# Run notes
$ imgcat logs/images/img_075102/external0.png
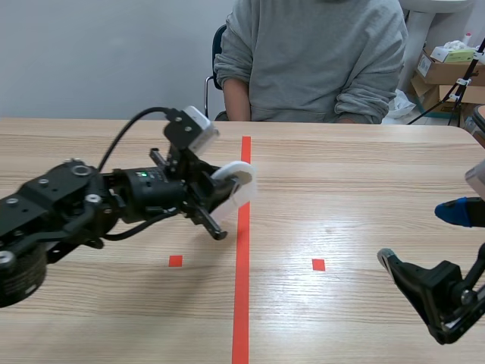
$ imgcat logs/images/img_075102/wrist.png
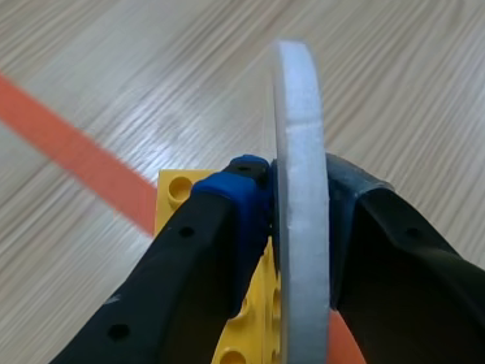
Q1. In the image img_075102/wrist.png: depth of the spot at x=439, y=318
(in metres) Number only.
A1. 0.077

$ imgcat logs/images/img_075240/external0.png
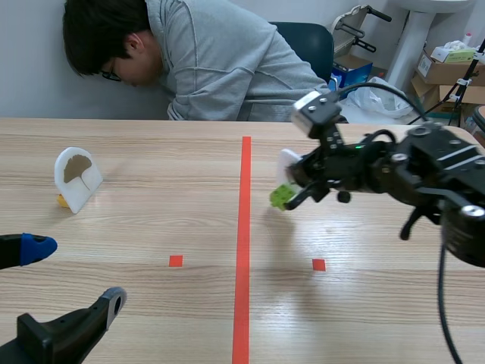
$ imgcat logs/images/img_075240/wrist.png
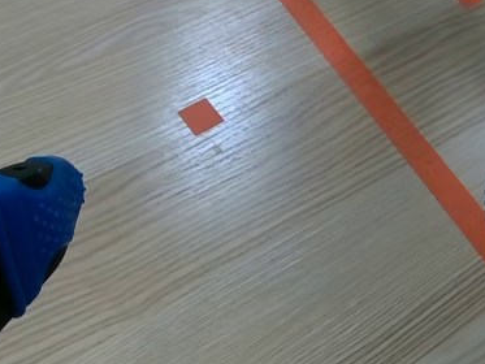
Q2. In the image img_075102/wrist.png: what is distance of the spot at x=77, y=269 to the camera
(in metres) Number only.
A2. 0.221

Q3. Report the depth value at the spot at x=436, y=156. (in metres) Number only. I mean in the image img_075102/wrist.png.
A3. 0.231

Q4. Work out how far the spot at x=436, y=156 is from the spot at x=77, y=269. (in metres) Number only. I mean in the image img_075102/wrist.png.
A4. 0.166

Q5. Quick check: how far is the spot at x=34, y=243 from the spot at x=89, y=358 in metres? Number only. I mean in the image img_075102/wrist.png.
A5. 0.179

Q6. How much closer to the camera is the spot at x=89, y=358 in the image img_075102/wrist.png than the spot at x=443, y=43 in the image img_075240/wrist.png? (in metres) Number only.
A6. 0.262

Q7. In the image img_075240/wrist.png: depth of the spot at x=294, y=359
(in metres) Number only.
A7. 0.253

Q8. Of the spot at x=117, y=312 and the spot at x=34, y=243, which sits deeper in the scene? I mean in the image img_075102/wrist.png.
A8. spot at x=34, y=243

